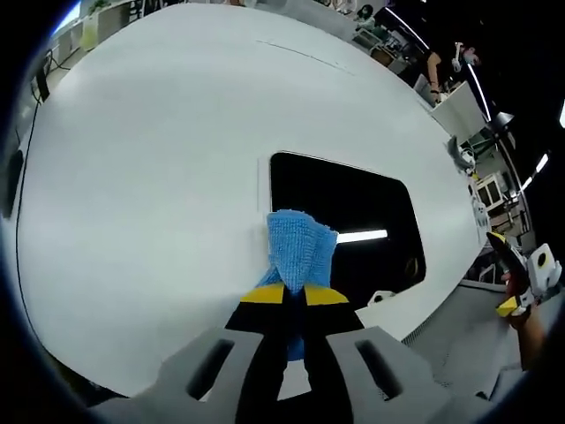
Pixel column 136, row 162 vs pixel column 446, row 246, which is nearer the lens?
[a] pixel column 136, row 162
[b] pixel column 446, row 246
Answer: a
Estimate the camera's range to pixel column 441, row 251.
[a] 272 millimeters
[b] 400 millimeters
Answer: a
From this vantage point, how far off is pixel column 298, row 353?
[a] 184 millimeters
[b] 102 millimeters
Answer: b
